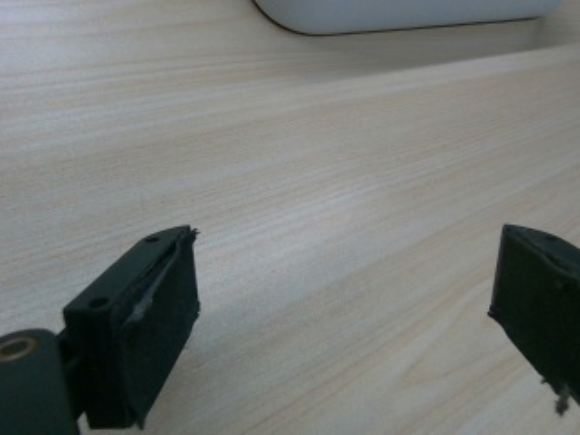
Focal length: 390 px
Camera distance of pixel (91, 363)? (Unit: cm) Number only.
6.5
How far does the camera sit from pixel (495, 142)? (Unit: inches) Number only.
8.7
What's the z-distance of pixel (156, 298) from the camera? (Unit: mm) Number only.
76
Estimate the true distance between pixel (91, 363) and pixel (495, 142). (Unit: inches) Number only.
9.0
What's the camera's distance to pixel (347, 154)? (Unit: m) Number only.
0.180
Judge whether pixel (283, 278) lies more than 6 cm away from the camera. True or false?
true
